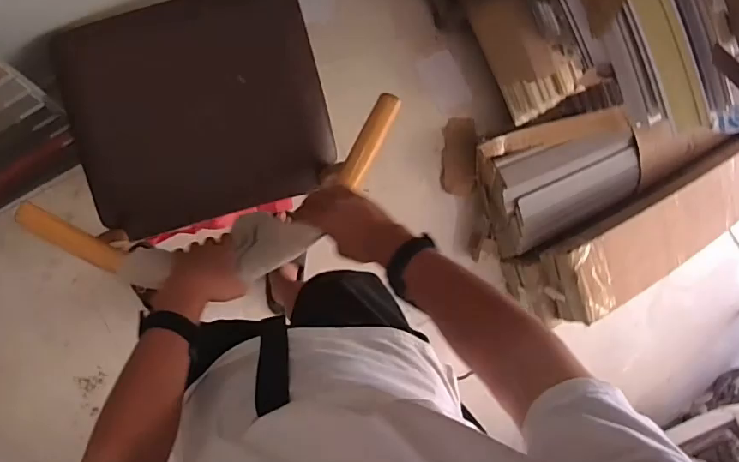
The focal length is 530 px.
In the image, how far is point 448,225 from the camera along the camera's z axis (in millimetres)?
1506

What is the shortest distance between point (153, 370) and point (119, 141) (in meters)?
0.57

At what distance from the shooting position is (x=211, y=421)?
480mm

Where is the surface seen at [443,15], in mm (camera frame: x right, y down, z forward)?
(226, -593, 1375)

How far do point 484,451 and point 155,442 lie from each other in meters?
0.28

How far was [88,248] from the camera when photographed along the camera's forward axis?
60.9 centimetres

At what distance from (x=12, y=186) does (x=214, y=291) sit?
792mm

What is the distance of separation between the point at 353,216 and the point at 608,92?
106.9 cm

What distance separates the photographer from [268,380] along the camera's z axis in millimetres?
485

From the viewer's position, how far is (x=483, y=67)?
141.6cm

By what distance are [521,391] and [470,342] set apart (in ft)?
0.23

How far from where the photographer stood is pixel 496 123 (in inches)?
56.95

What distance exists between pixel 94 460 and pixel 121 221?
590 millimetres

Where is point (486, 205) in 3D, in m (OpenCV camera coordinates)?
(0.321, -0.069, 1.420)

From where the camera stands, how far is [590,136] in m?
1.40

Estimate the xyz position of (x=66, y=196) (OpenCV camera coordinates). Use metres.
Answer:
(-0.764, -0.091, 1.179)

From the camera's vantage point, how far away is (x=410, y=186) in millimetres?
1424

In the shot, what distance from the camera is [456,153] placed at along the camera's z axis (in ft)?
4.79
